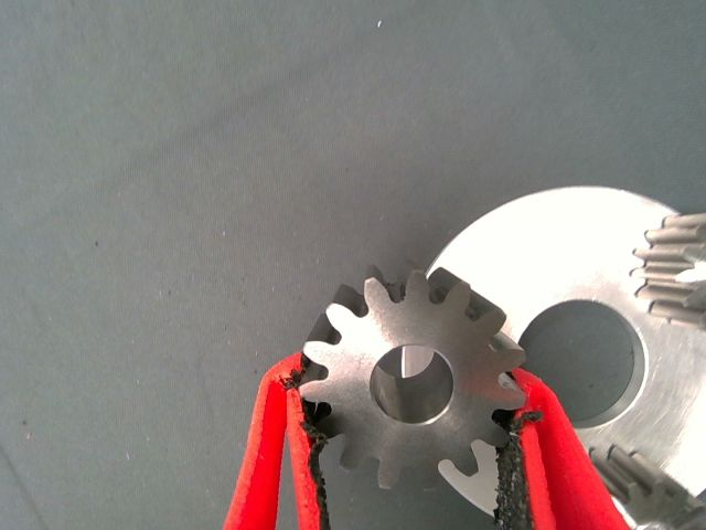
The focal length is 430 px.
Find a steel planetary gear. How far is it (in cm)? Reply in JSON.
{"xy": [420, 420], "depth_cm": 7.9}
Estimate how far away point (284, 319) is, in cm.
17.4
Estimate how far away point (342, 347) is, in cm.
7.7
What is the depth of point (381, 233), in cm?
17.1
